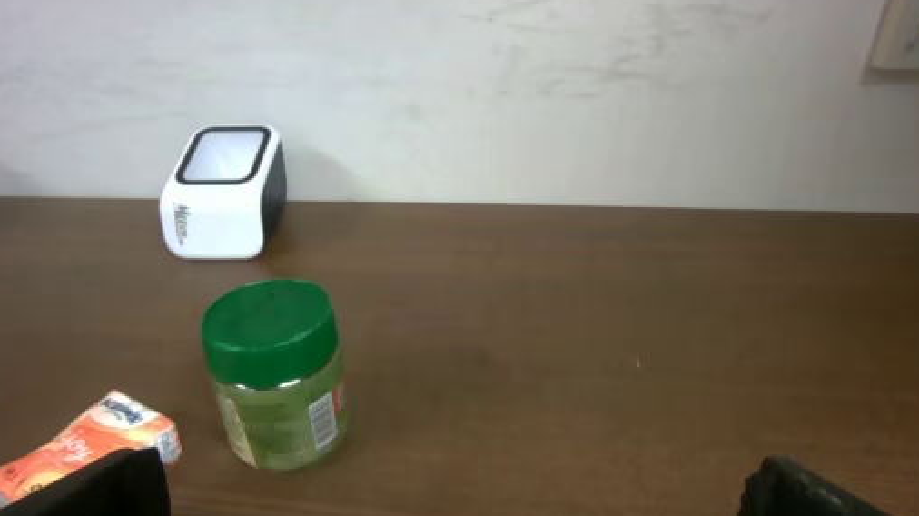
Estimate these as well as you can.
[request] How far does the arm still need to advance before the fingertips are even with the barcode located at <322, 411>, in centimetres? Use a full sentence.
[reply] The approach-axis offset between the TCP and the barcode located at <322, 411> is 17.4 cm.
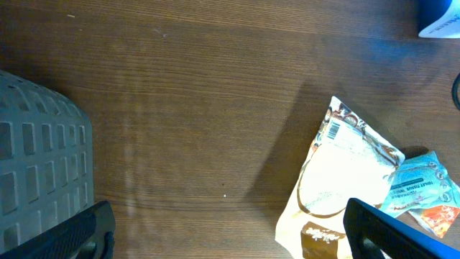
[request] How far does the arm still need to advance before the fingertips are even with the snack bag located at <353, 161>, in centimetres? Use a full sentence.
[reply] The approach-axis offset between the TCP and the snack bag located at <353, 161> is 19.4 cm.
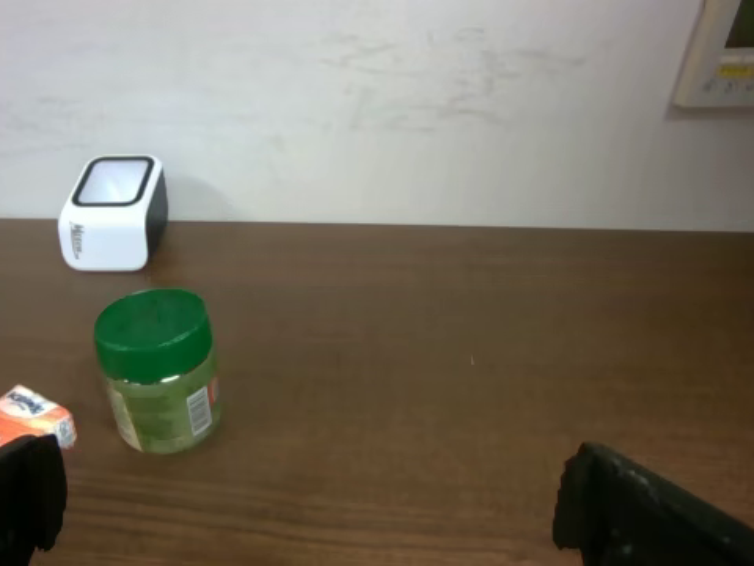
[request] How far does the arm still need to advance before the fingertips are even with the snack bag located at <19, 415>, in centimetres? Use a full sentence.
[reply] The approach-axis offset between the TCP and the snack bag is 17.0 cm.
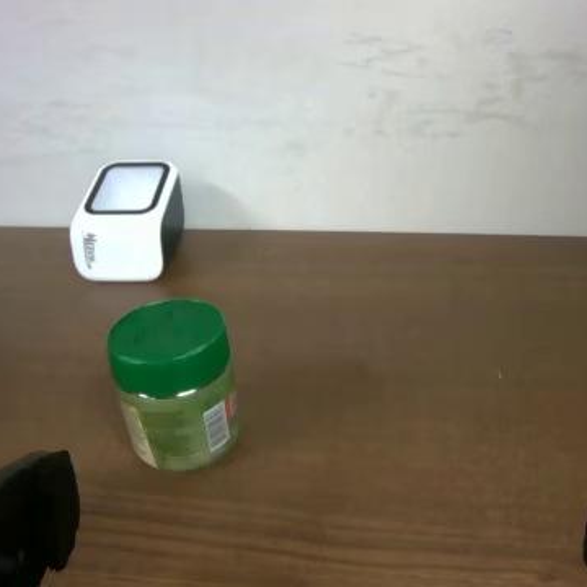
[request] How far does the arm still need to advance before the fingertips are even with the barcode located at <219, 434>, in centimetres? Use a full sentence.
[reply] The approach-axis offset between the TCP and the barcode located at <219, 434> is 17.7 cm.
